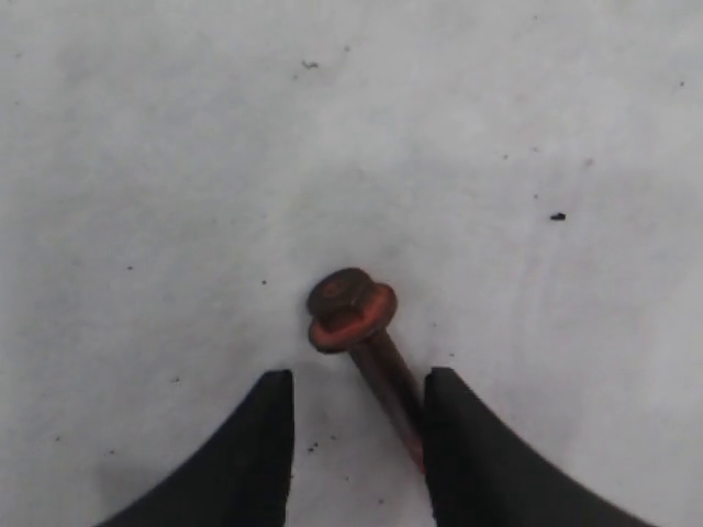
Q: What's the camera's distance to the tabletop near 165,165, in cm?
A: 10.9 cm
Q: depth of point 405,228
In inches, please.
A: 4.7 in
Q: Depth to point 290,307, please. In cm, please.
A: 12.2 cm
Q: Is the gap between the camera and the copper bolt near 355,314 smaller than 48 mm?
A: no
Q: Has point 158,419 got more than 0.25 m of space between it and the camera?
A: no
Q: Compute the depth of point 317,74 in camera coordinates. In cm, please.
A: 10.7 cm
